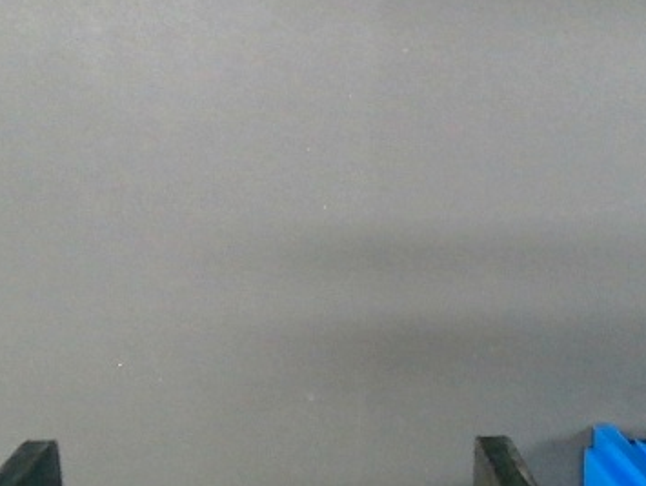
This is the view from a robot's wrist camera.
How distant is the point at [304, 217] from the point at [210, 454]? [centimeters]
22
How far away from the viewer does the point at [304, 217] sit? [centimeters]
56
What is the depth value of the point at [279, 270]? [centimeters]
57
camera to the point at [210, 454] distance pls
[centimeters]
60
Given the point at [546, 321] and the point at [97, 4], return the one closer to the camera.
point at [97, 4]
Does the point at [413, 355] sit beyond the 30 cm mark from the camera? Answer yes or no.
yes
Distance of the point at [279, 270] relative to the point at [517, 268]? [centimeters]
19
